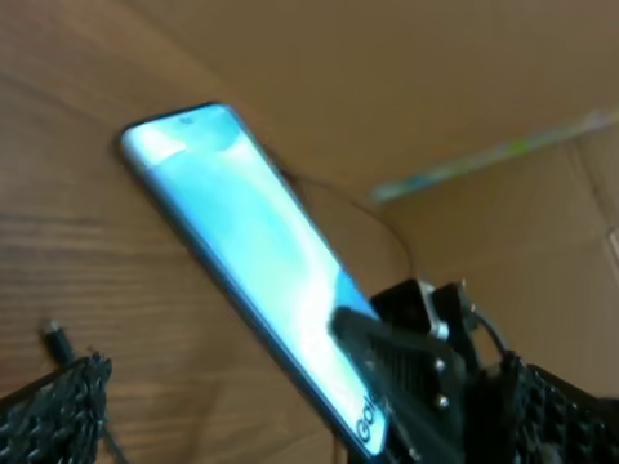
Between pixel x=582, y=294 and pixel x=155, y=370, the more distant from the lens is pixel x=582, y=294.
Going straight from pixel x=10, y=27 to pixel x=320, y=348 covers 13.0 inches.
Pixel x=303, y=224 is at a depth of 7.9 inches.
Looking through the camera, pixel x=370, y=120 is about 28.1 inches away.
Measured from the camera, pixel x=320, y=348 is 6.6 inches away.
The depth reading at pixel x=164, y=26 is 18.5 inches.
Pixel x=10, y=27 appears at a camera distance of 12.1 inches.
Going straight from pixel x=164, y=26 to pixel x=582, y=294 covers 34.0 inches.
